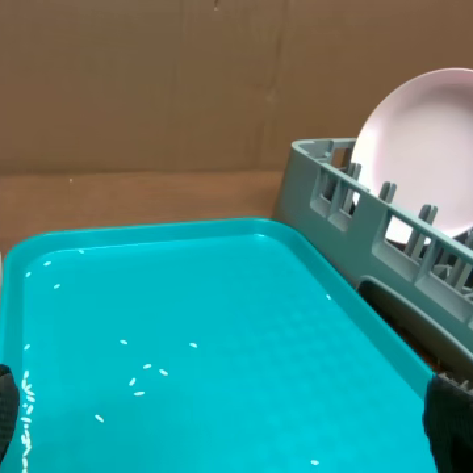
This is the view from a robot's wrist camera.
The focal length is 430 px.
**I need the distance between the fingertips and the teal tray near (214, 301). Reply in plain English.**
I estimate 288 mm.

